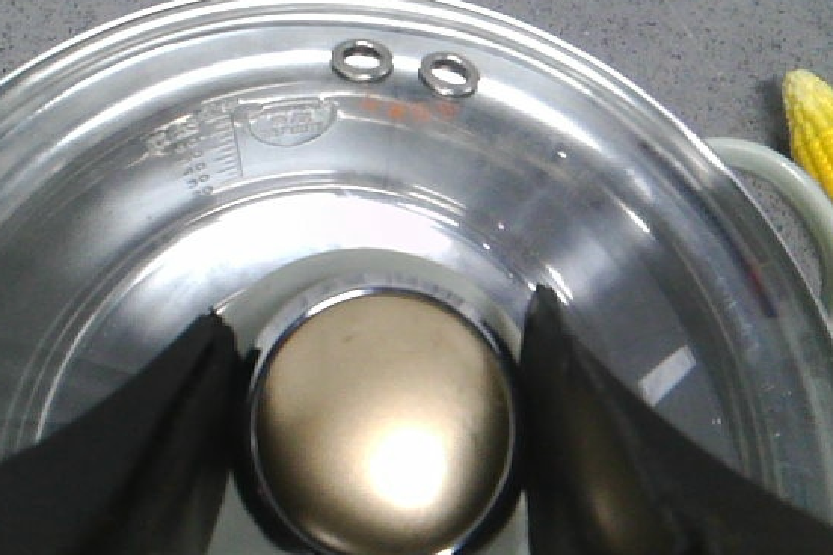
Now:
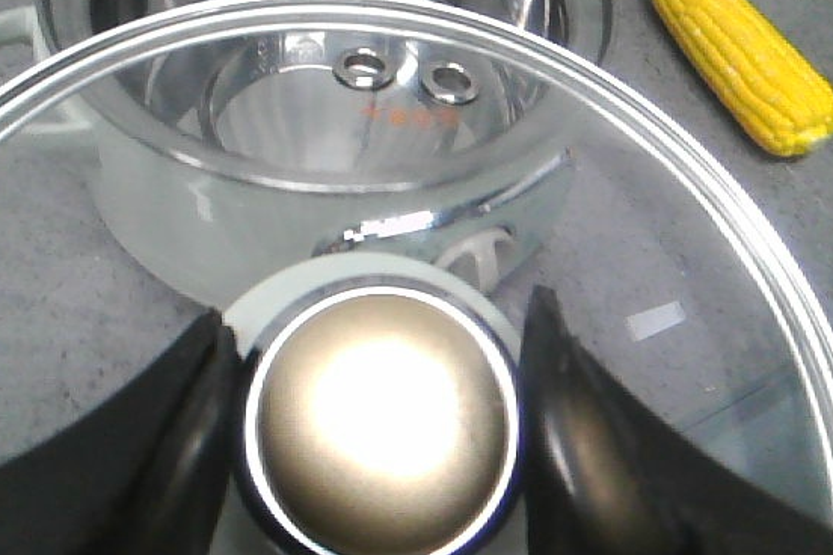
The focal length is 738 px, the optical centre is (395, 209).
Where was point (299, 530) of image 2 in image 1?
moved
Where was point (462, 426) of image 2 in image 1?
moved
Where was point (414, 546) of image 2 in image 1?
moved
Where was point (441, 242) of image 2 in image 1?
out of view
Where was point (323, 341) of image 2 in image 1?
moved
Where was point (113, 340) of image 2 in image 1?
out of view
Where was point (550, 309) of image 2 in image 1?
on the gripper
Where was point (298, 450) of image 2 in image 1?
moved
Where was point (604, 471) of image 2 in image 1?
on the gripper
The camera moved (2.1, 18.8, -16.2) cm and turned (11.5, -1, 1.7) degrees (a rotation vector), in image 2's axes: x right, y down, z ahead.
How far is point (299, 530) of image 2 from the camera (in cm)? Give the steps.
Same point in image 1: it moved, so can't triangulate
Estimated depth ≈ 9.7 cm
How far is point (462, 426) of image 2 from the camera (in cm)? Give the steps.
Same point in image 1: it moved, so can't triangulate
Estimated depth ≈ 10.5 cm
